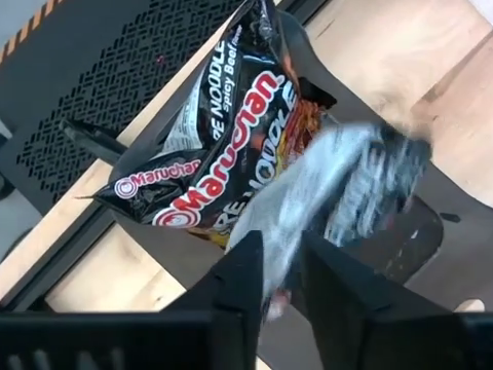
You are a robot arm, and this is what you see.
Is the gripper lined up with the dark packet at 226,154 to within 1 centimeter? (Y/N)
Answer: N
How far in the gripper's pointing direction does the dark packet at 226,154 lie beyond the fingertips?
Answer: 4.9 centimeters
